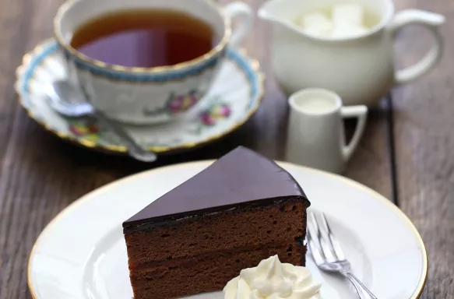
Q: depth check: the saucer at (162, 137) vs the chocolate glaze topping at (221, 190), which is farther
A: The saucer, I'd say.
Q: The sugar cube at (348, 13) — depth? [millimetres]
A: The camera is 707 millimetres from the sugar cube at (348, 13).
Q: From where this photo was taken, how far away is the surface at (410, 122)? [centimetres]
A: 70.0 centimetres, roughly.
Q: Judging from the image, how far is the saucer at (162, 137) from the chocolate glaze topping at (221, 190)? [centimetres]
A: Close to 10.1 centimetres.
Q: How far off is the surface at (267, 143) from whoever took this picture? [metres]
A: 0.686 metres from the camera.
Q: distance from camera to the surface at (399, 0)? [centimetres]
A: Roughly 81.4 centimetres from the viewpoint.
